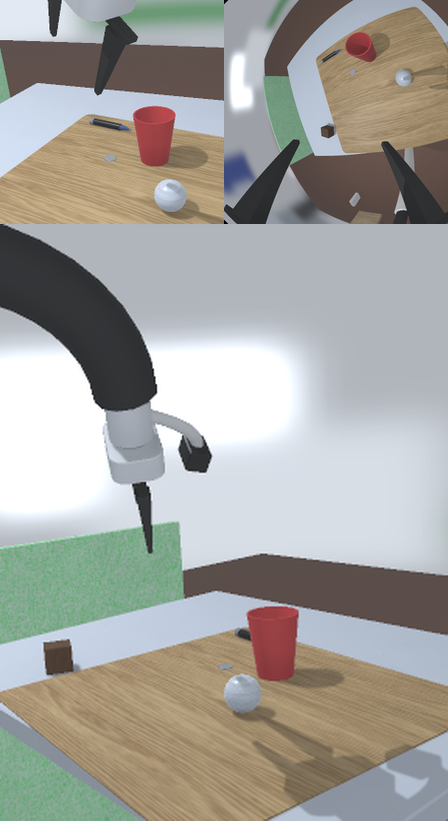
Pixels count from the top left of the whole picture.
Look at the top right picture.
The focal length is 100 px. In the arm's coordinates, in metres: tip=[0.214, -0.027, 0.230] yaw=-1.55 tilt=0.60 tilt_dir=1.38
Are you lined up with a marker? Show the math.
Marker: pixel (330, 56)
Spot straight below the gripper: (382, 110)
Gap right in the image ~ -0.191 m
Gap up in the image ~ 0.181 m
Image right, in the arm's axes = (cos(yaw), sin(yaw)) = (cos(-1.55), sin(-1.55)) = (0.021, -1.000)
Image up, in the arm's axes = (-sin(yaw), cos(yaw)) = (1.000, 0.021)
Move = gap right * image right + gap up * image up = -0.191 * (0.021, -1.000) + 0.181 * (1.000, 0.021) = (0.177, 0.195) m
New position = tip + move = (0.214, -0.027) + (0.177, 0.195) = (0.391, 0.168) m
Length of the move = sqrt(0.177**2 + 0.195**2) = 0.263 m
Lined up (within 0.02 m)? 0.263 >= 0.02, so no
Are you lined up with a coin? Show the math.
Coin: pixel (353, 71)
Spot straight below the gripper: (382, 110)
Gap right in the image ~ -0.102 m
Gap up in the image ~ 0.112 m
Image right, in the arm's axes = (cos(yaw), sin(yaw)) = (cos(-1.55), sin(-1.55)) = (0.021, -1.000)
Image up, in the arm's axes = (-sin(yaw), cos(yaw)) = (1.000, 0.021)
Move = gap right * image right + gap up * image up = -0.102 * (0.021, -1.000) + 0.112 * (1.000, 0.021) = (0.110, 0.104) m
New position = tip + move = (0.214, -0.027) + (0.110, 0.104) = (0.324, 0.077) m
Length of the move = sqrt(0.110**2 + 0.104**2) = 0.151 m
Lined up (within 0.02 m)? 0.151 >= 0.02, so no
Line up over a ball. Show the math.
Ball: pixel (403, 78)
Spot straight below the gripper: (382, 110)
Gap right in the image ~ 0.053 m
Gap up in the image ~ 0.090 m
Image right, in the arm's axes = (cos(yaw), sin(yaw)) = (cos(-1.55), sin(-1.55)) = (0.021, -1.000)
Image up, in the arm's axes = (-sin(yaw), cos(yaw)) = (1.000, 0.021)
Move = gap right * image right + gap up * image up = 0.053 * (0.021, -1.000) + 0.090 * (1.000, 0.021) = (0.091, -0.051) m
New position = tip + move = (0.214, -0.027) + (0.091, -0.051) = (0.305, -0.078) m
Length of the move = sqrt(0.091**2 + (-0.051)**2) = 0.104 m
Lined up before the move (within 0.02 m)? 0.104 >= 0.02, so no
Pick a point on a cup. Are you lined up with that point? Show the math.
Cup: pixel (360, 46)
Spot straight below the gripper: (382, 110)
Gap right in the image ~ -0.063 m
Gap up in the image ~ 0.184 m
Image right, in the arm's axes = (cos(yaw), sin(yaw)) = (cos(-1.55), sin(-1.55)) = (0.021, -1.000)
Image up, in the arm's axes = (-sin(yaw), cos(yaw)) = (1.000, 0.021)
Move = gap right * image right + gap up * image up = -0.063 * (0.021, -1.000) + 0.184 * (1.000, 0.021) = (0.183, 0.067) m
New position = tip + move = (0.214, -0.027) + (0.183, 0.067) = (0.397, 0.040) m
Length of the move = sqrt(0.183**2 + 0.067**2) = 0.195 m
Lined up (within 0.02 m)? 0.195 >= 0.02, so no
